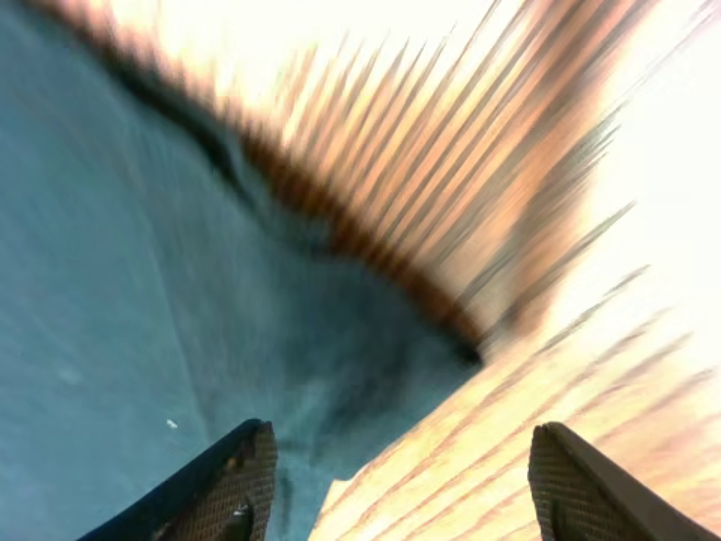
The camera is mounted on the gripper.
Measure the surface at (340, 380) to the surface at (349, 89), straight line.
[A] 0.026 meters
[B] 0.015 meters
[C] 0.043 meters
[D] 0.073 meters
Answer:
[D]
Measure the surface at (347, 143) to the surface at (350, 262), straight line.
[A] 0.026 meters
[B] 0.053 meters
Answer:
[A]
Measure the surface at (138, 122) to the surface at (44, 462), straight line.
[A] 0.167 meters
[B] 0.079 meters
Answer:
[A]
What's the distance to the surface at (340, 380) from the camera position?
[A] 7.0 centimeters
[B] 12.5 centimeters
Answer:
[B]
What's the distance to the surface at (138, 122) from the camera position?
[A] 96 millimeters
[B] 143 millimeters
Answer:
[A]
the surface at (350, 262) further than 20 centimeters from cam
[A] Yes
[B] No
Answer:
[B]
